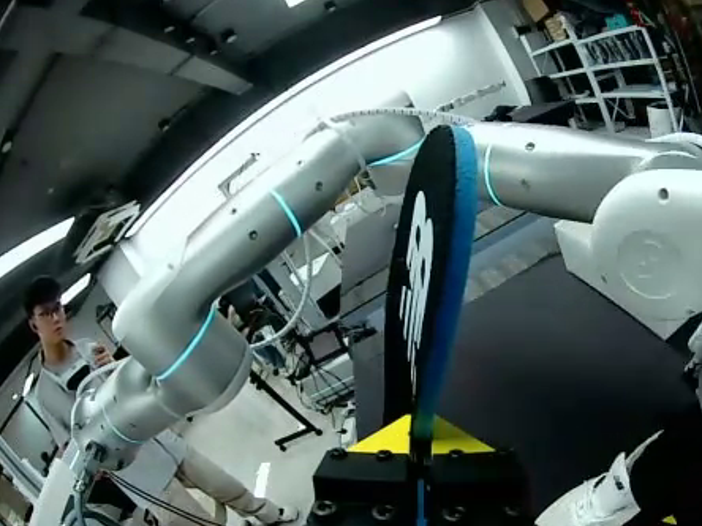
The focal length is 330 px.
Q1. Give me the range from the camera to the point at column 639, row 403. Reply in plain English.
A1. It's roughly 0.35 m from the lens.

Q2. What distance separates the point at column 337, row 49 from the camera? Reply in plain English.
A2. 3.97 m.

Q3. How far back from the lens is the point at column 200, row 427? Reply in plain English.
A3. Depth: 3.19 m.

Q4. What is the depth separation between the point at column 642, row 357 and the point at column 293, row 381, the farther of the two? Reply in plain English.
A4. Depth difference is 2.09 m.

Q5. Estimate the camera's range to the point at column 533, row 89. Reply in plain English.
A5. Close to 3.60 m.

